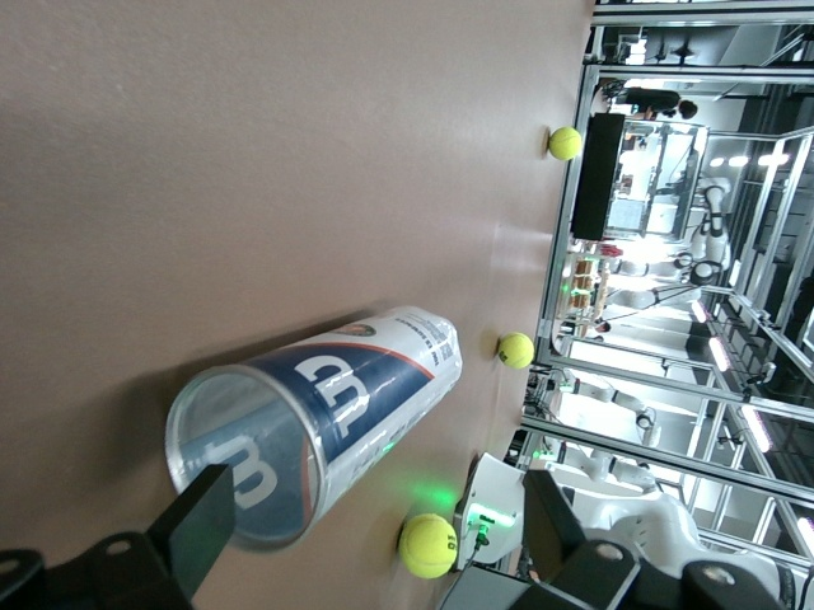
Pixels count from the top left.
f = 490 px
Q1. Should the end effector go left or right so it's aligned with the yellow-green tennis ball located at x=427, y=543?
A1. For the yellow-green tennis ball located at x=427, y=543, it's right.

Q2. What planar move lines the claw up with the can located at x=300, y=416, no forward motion?
A2. Move 3.2 cm to the left and 1.9 cm up.

Q3. How big a vertical shift, in the tool frame, aims the gripper at the yellow-green tennis ball located at x=427, y=543?
A3. Just 22.3 cm down.

Q4. The yellow-green tennis ball located at x=427, y=543 — how far ahead of the fingertips along the approach axis?
A4. 35.2 cm or so.

Q5. Robot self-check: advance 1 cm in gripper direction; still short of the can located at x=300, y=416? True or false?
A5. true

